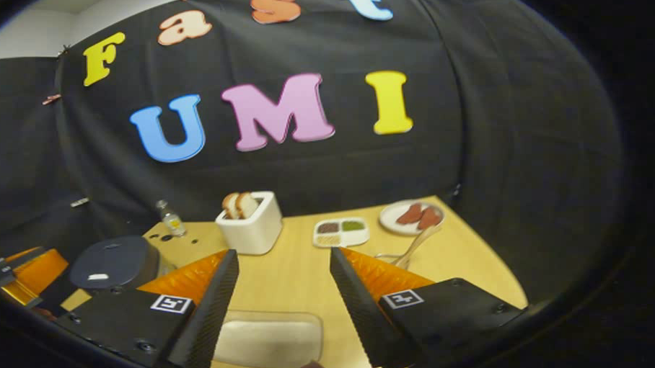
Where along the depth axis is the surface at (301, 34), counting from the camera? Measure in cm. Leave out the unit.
56.0
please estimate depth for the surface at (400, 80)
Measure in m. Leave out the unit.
0.662
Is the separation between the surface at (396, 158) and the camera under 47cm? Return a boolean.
False
